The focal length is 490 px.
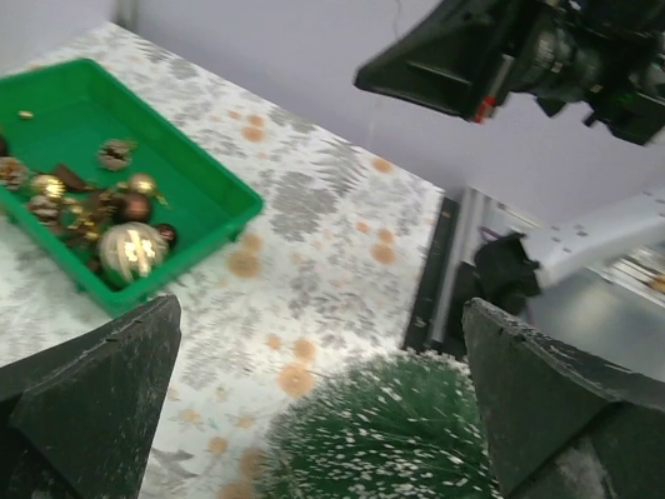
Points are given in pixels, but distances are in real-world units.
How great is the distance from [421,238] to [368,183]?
0.449ft

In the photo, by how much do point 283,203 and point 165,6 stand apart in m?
0.467

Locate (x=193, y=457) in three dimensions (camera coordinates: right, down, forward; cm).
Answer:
(-13.8, 20.5, 47.9)

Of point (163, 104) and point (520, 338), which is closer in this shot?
point (520, 338)

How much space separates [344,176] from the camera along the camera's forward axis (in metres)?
0.839

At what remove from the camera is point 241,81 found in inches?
37.08

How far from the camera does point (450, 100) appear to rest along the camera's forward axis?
34.9cm

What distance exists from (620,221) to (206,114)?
636 millimetres

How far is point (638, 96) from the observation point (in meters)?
0.376

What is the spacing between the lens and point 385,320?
2.198 ft

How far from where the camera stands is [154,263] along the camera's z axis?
536mm

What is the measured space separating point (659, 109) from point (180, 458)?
0.524m

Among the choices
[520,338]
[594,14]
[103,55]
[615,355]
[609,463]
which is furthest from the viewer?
[103,55]

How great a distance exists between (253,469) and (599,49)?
485mm

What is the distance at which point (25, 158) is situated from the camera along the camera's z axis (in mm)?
634

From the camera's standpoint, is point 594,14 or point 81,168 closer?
point 594,14

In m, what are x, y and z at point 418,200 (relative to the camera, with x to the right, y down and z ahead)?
(0.151, -0.086, 0.867)

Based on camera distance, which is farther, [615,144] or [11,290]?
[615,144]

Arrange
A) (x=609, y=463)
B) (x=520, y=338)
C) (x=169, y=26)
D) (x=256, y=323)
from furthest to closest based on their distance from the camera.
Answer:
(x=169, y=26) > (x=256, y=323) > (x=520, y=338) > (x=609, y=463)

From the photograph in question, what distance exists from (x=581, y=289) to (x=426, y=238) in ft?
0.978

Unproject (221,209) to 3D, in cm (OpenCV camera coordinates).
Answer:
(-15.7, -5.7, 69.1)

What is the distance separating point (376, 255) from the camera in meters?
0.745

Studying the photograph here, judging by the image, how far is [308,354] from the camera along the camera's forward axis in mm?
596
